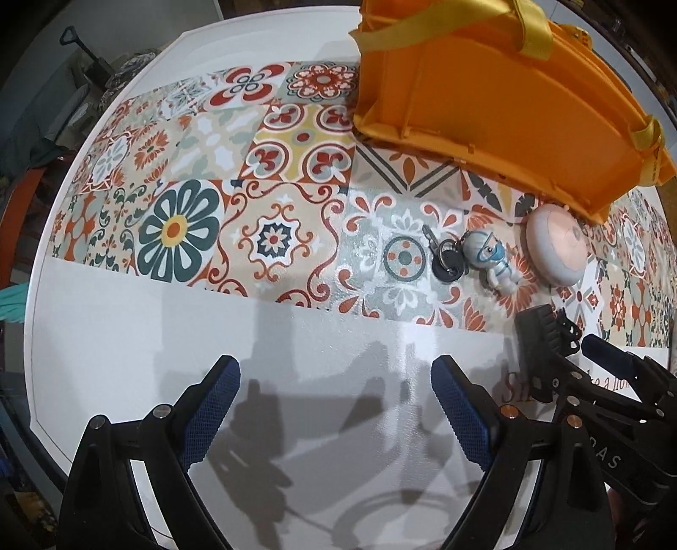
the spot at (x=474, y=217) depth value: 180 millimeters
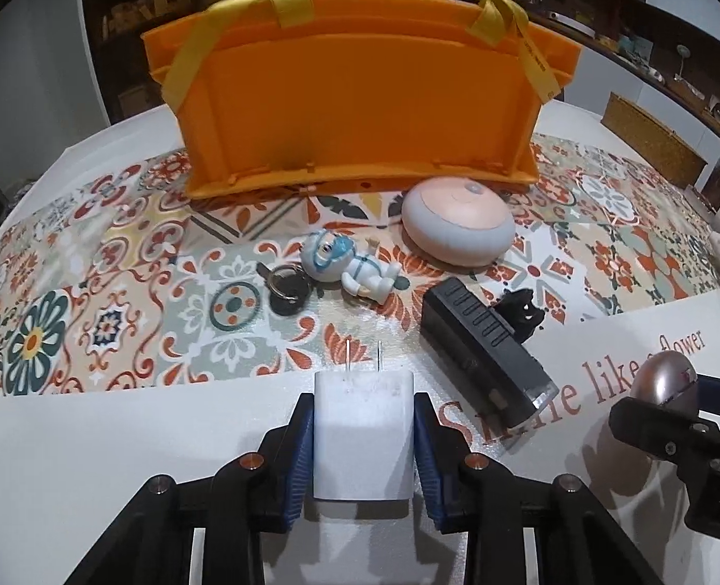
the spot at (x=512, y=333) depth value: 125 millimeters
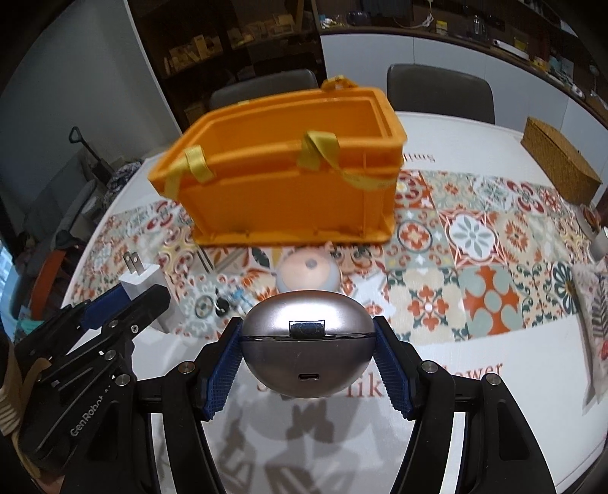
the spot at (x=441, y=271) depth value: 256 millimeters
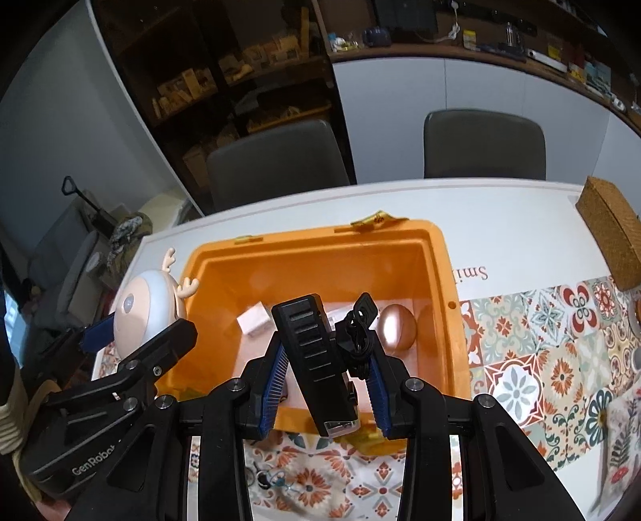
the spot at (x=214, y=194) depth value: 649 millimeters
